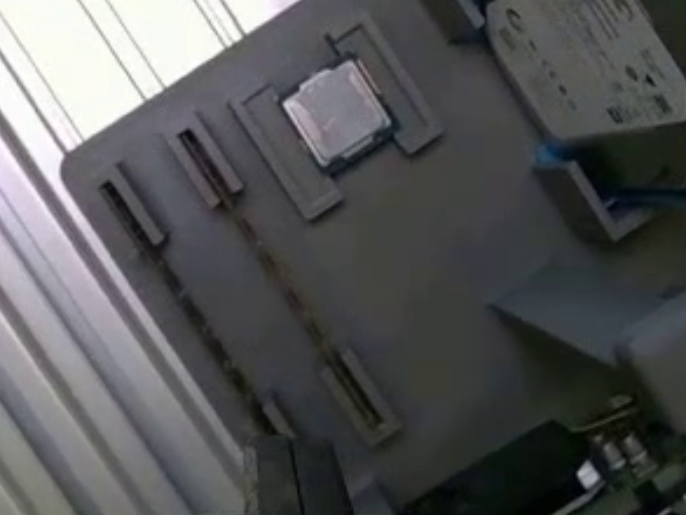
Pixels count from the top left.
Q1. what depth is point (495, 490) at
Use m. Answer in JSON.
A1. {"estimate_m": 0.34}

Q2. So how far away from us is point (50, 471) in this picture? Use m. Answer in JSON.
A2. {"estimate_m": 0.37}

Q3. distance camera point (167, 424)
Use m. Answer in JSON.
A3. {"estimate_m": 0.38}

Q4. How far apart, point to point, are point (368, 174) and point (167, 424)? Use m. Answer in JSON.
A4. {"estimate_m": 0.13}

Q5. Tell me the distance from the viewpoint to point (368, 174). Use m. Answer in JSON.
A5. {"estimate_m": 0.37}

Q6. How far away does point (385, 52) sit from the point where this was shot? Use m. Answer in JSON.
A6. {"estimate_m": 0.36}

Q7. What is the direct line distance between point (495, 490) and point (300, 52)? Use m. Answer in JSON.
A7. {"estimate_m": 0.18}

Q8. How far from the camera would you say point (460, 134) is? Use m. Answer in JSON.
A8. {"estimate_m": 0.38}

